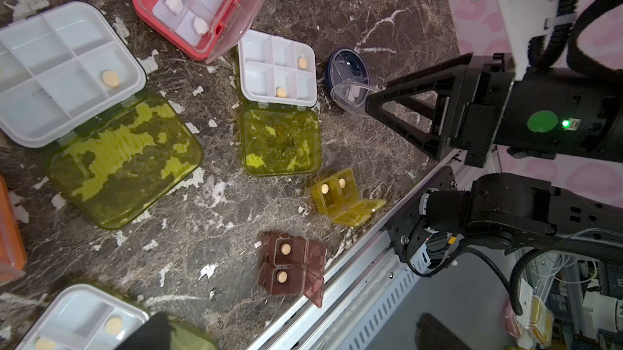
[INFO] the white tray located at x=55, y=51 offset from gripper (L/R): 16.1 centimetres left.
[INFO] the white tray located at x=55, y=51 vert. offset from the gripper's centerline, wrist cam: 8.6 centimetres up.
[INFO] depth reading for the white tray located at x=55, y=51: 17.2 centimetres.
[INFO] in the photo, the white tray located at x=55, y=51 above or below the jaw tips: Above.
